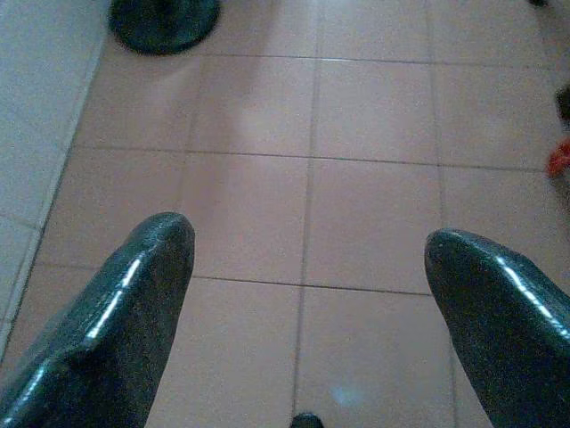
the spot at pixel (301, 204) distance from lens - 0.792 m.
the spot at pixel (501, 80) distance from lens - 0.860 m.
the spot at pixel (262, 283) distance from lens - 0.737 m.
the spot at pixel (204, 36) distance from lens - 0.931 m.
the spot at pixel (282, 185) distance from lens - 0.809 m.
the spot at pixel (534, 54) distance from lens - 0.876 m.
